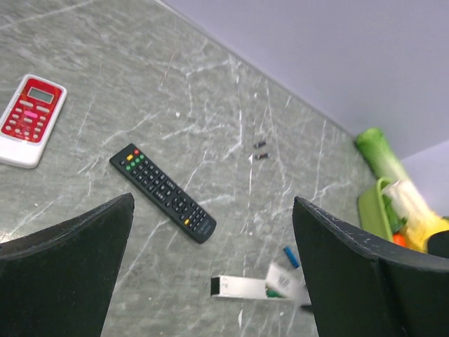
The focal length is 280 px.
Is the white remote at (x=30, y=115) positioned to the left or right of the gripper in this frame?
Left

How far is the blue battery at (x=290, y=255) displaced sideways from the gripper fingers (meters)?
0.133 meters right

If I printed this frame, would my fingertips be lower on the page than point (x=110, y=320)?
No

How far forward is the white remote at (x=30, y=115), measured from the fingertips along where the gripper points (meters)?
Roughly 0.194 meters

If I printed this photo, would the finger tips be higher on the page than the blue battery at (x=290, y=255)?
Yes

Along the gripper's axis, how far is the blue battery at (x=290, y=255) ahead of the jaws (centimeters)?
Roughly 12.7 centimeters

